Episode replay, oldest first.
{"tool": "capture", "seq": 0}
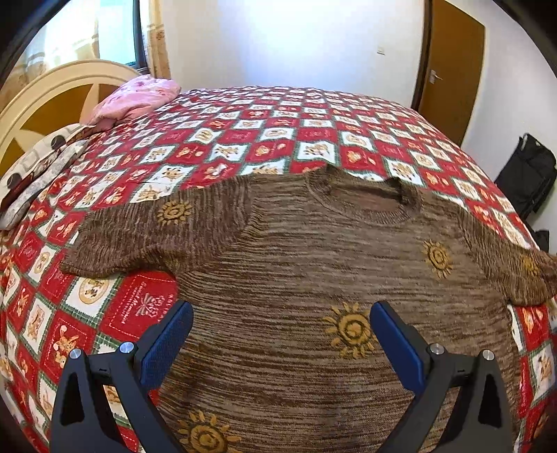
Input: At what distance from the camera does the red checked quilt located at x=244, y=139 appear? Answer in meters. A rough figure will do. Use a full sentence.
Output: From the viewpoint of this photo, the red checked quilt located at x=244, y=139 is 0.47 m away.
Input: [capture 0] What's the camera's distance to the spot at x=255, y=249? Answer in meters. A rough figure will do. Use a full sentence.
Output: In camera coordinates, the spot at x=255, y=249 has a depth of 0.23 m.
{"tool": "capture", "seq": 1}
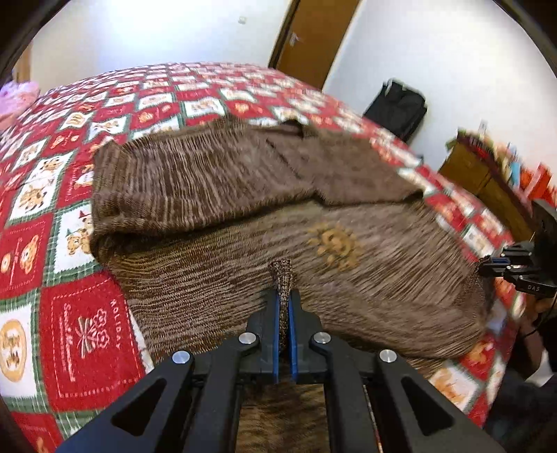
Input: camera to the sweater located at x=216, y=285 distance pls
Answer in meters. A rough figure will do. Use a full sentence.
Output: In camera coordinates, the sweater located at x=216, y=285 has a depth of 0.13 m.
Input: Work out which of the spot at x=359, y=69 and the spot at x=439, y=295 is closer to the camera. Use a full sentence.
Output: Of the spot at x=359, y=69 and the spot at x=439, y=295, nearest the camera position is the spot at x=439, y=295.
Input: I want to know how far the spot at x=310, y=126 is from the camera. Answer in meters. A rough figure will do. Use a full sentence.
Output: In this image, the depth of the spot at x=310, y=126 is roughly 0.33 m.
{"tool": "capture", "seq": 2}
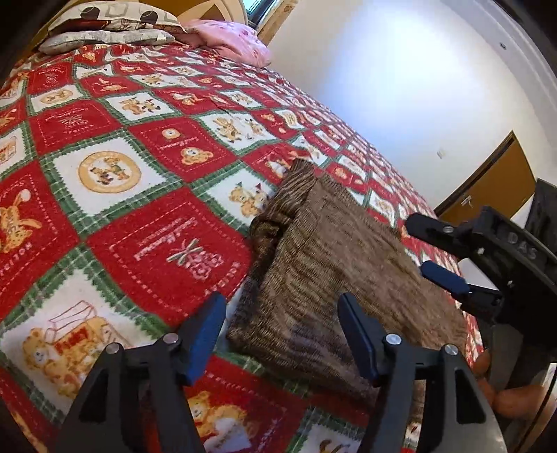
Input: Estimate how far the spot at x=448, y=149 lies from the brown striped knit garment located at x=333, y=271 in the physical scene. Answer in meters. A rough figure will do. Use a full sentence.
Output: In the real scene, the brown striped knit garment located at x=333, y=271 and the spot at x=448, y=149 are separated by 2.50 m, point to point.
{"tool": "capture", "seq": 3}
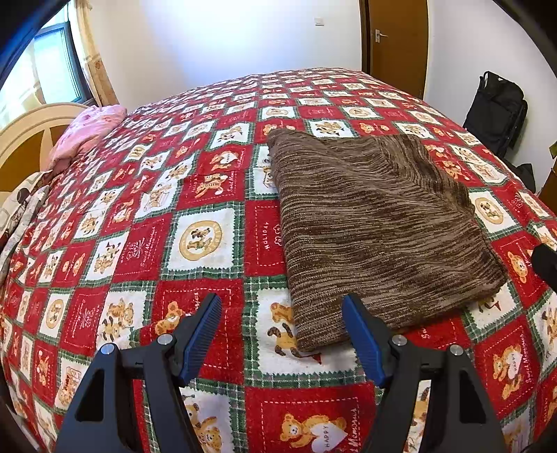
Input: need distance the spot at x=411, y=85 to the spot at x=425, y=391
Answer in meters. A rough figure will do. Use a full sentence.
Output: In the real scene, the spot at x=411, y=85 and the spot at x=425, y=391 are separated by 2.89 m, point to point.
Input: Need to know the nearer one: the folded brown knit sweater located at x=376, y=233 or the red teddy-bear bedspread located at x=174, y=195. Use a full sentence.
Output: Comparing how far the folded brown knit sweater located at x=376, y=233 and the red teddy-bear bedspread located at x=174, y=195 are from the camera, the nearer is the folded brown knit sweater.
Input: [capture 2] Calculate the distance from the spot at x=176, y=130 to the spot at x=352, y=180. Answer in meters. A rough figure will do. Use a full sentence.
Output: A string stretched from the spot at x=176, y=130 to the spot at x=352, y=180 would measure 0.34 m.
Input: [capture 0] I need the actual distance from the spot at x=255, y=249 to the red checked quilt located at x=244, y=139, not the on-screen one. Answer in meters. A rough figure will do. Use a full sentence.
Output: A straight line from the spot at x=255, y=249 to the red checked quilt located at x=244, y=139 would be 0.35 m long.
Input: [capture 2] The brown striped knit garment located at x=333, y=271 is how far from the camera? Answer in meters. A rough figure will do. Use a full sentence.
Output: The camera sees the brown striped knit garment located at x=333, y=271 at a depth of 0.17 m.
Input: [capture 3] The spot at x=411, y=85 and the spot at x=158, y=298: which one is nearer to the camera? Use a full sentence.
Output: Out of the spot at x=411, y=85 and the spot at x=158, y=298, closest to the camera is the spot at x=158, y=298.
